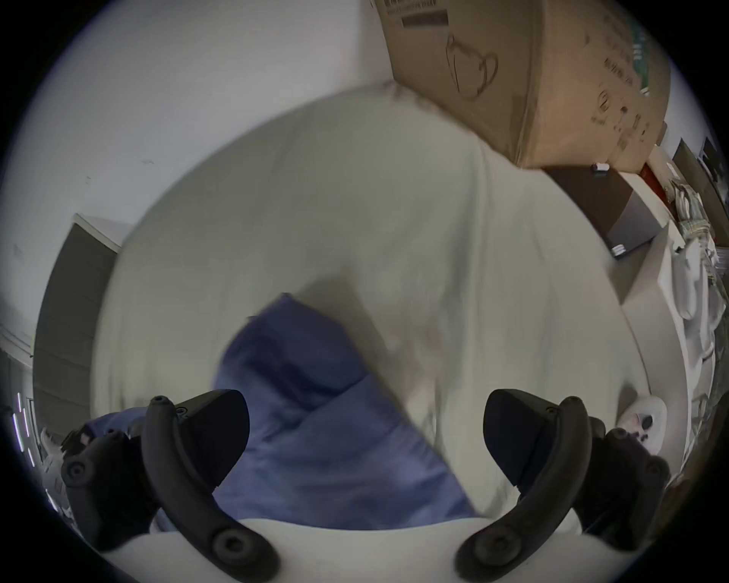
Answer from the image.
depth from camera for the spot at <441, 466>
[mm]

121 mm

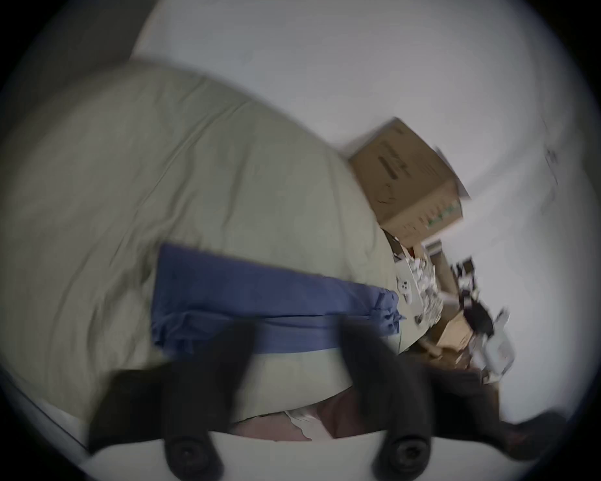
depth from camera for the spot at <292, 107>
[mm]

854 mm

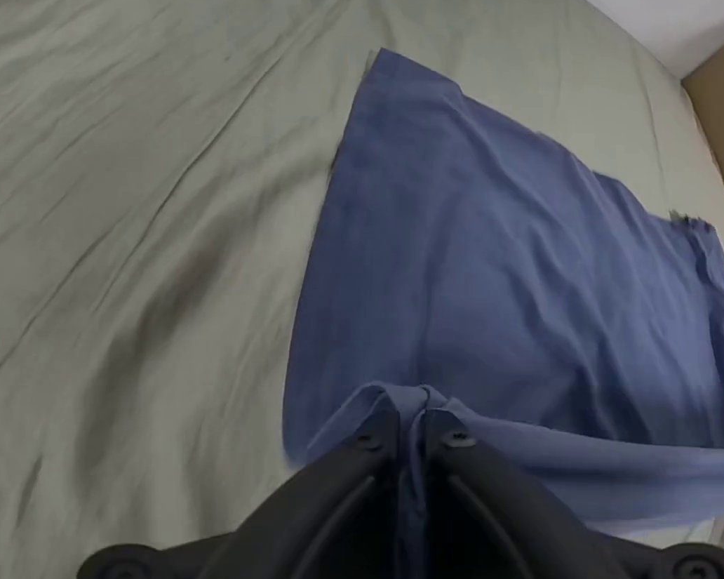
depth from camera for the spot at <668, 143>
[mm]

528 mm

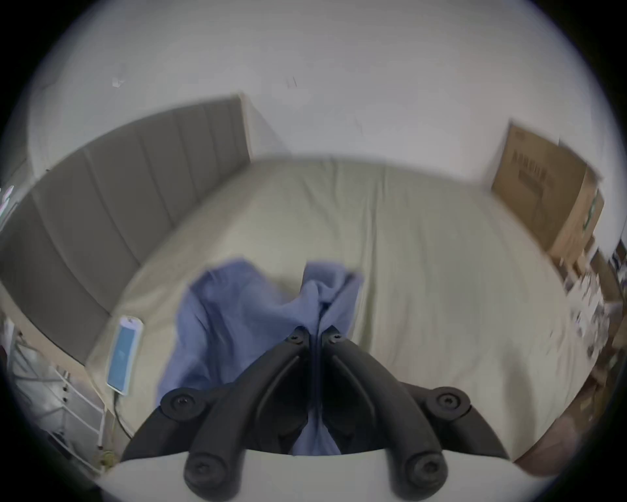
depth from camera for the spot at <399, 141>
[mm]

768 mm

